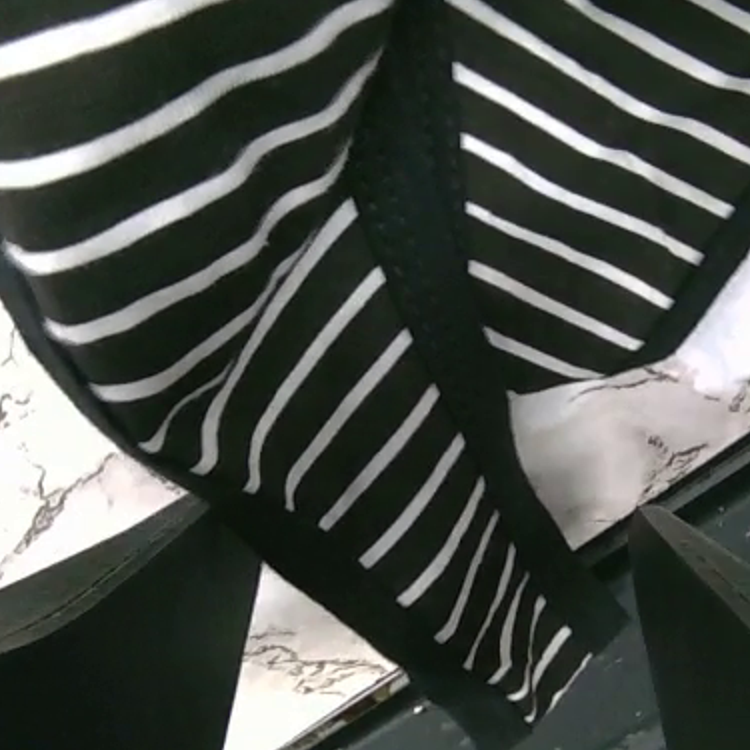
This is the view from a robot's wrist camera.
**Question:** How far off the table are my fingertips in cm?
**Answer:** Approximately 2.0 centimeters.

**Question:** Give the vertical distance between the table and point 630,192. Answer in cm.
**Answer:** Approximately 1.6 centimeters.

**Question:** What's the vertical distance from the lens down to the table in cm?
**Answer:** Approximately 15.0 centimeters.

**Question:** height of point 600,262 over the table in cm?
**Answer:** Approximately 1.8 centimeters.

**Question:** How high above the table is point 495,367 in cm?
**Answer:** Approximately 2.2 centimeters.

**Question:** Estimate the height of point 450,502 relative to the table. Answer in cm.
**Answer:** Approximately 2.8 centimeters.

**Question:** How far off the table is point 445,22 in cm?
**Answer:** Approximately 2.0 centimeters.

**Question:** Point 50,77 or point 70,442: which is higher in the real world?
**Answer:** Point 50,77.

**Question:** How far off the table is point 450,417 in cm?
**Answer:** Approximately 2.5 centimeters.

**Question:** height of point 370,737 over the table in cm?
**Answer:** Approximately 0.0 centimeters.

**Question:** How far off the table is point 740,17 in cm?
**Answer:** Approximately 1.8 centimeters.

